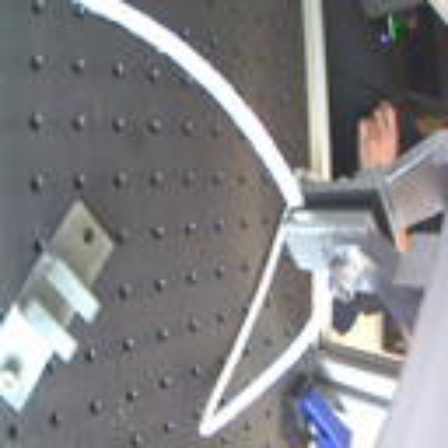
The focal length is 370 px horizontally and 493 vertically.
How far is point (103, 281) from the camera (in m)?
0.205
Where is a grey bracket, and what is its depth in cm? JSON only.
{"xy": [57, 288], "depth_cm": 16.7}
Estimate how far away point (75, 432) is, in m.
0.192
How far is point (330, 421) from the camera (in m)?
0.303
